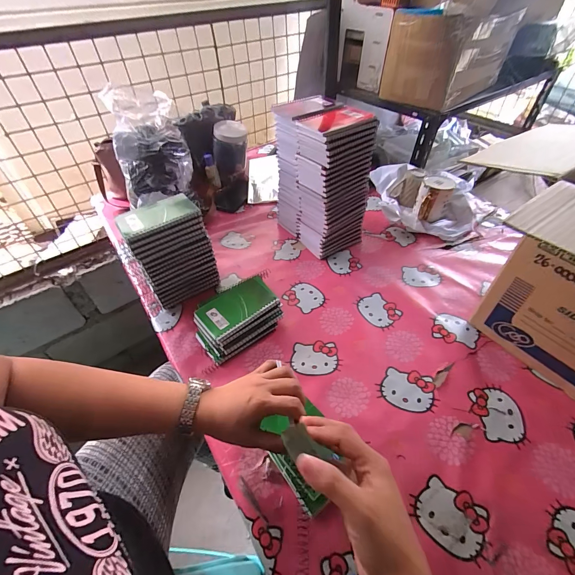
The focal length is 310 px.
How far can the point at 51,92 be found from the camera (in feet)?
2.412

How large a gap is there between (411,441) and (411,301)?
0.274m

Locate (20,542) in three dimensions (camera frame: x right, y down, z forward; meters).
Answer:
(-0.161, 0.154, 0.185)

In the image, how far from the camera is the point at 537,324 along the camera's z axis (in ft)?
1.556

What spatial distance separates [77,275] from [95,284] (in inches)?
2.22

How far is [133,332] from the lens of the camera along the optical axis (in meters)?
1.161

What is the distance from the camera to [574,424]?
450 millimetres

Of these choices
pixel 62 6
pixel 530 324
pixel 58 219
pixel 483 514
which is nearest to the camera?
pixel 483 514

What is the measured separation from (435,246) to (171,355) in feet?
2.082

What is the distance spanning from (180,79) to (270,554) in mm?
1112

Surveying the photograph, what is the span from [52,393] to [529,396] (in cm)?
65.3

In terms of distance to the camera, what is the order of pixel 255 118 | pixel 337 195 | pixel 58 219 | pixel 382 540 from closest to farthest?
pixel 382 540 < pixel 337 195 < pixel 58 219 < pixel 255 118

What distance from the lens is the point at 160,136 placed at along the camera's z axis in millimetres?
703

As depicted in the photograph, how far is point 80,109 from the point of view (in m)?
0.799

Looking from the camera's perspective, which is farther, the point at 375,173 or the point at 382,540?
the point at 375,173

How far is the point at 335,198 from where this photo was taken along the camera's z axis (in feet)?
2.023

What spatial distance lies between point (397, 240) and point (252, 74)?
0.754m

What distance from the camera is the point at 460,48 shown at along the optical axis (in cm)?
79.5

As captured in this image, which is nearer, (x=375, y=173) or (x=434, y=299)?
(x=434, y=299)

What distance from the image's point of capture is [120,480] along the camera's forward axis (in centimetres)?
43.9

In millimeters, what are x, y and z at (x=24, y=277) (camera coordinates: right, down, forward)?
(-810, -31, 944)

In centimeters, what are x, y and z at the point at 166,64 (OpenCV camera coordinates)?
(-33.8, -62.5, 85.8)

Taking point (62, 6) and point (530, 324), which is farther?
point (62, 6)
